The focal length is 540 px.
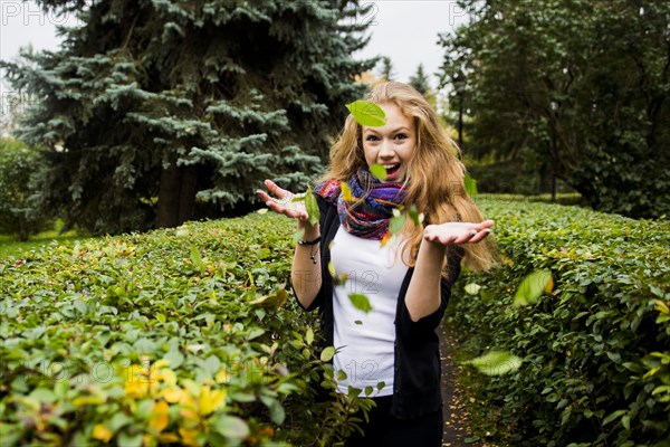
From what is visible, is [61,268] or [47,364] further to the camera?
[61,268]

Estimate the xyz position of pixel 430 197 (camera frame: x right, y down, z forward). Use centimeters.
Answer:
(36, -10, 204)

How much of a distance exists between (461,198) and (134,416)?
1.43 m

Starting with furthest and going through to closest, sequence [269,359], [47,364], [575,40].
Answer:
[575,40] > [269,359] > [47,364]

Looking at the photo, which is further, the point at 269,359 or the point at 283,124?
the point at 283,124

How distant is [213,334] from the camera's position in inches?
62.1

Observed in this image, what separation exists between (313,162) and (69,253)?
732 centimetres

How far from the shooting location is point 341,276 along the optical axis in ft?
6.60

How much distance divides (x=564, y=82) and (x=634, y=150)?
9.97 ft

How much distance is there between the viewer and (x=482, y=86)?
53.9ft

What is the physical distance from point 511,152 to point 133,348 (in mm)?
36677

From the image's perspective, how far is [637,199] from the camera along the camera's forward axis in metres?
14.8

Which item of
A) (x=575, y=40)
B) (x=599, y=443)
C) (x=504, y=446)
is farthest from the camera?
(x=575, y=40)

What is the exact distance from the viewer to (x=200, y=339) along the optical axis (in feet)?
5.04

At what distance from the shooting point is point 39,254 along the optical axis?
3.34 meters

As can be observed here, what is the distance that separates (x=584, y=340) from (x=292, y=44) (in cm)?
903

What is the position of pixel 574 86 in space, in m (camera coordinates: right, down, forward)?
(7.41, -4.23, 16.75)

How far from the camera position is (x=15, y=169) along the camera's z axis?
16062 mm

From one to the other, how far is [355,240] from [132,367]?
37.9 inches

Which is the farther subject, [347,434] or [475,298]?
[475,298]

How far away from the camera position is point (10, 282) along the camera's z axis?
2.40m

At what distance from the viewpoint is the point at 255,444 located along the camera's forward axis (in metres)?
1.31

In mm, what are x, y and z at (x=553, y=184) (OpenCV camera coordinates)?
(9259, -1634, 22969)
